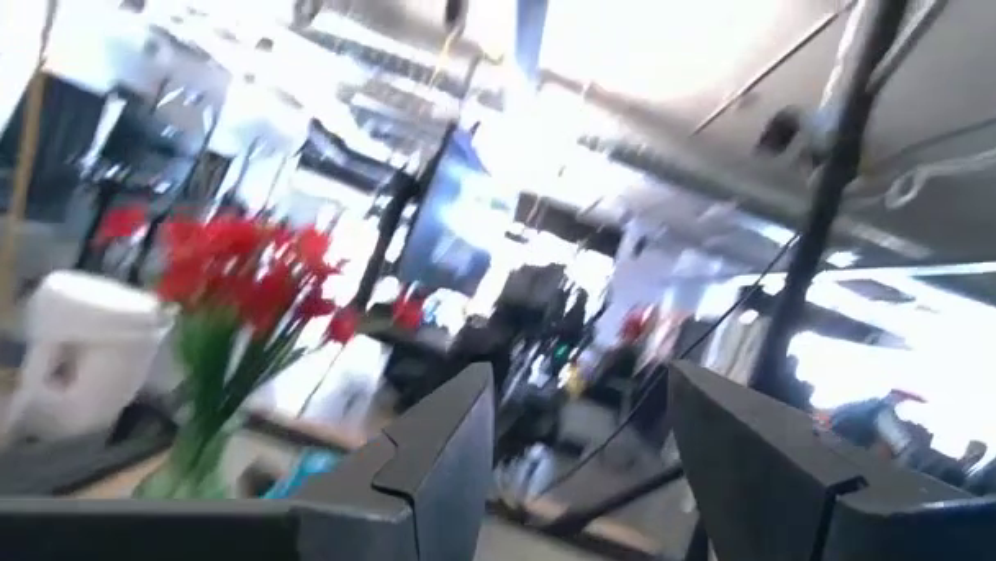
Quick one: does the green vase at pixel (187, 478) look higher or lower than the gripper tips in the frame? lower
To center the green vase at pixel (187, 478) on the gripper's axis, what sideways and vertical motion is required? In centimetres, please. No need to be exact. left 28cm; down 22cm
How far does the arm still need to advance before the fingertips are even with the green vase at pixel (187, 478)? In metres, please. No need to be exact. 0.25m
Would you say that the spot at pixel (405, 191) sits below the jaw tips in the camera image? no
